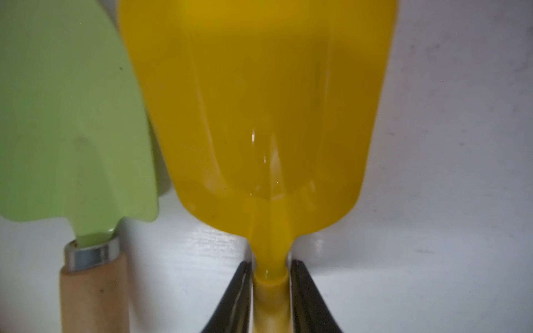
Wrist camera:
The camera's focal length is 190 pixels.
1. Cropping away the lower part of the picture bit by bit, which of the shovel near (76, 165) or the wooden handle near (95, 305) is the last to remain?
The shovel.
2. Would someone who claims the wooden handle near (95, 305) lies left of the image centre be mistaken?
No.
